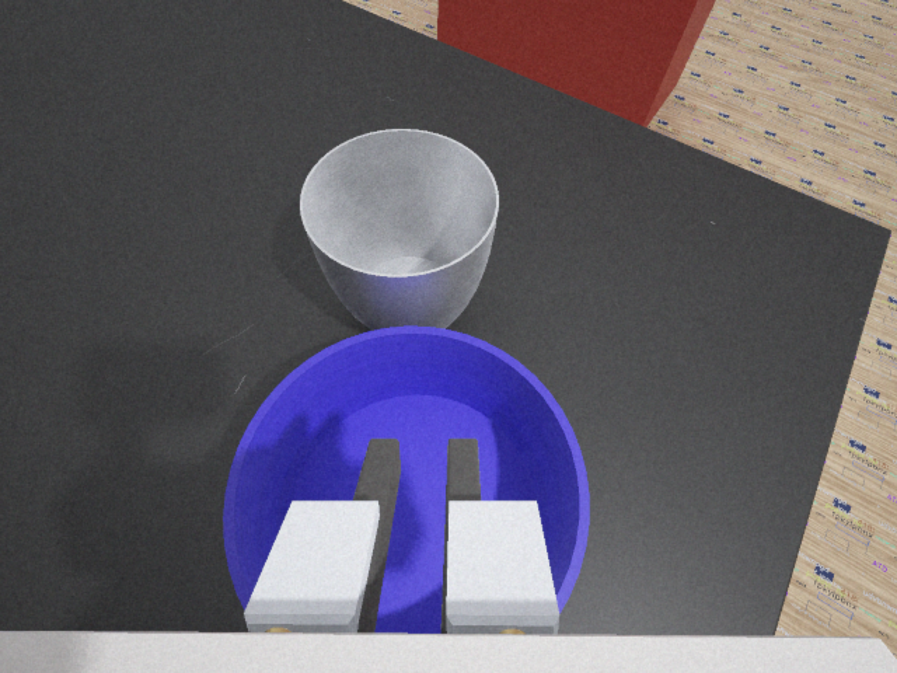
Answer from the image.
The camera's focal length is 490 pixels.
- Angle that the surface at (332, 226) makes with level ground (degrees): 83°
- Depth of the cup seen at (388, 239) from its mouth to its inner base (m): 0.090 metres
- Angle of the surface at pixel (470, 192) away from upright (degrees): 3°
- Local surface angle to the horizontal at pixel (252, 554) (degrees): 89°
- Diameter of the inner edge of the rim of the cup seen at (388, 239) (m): 0.095 metres
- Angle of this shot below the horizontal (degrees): 61°
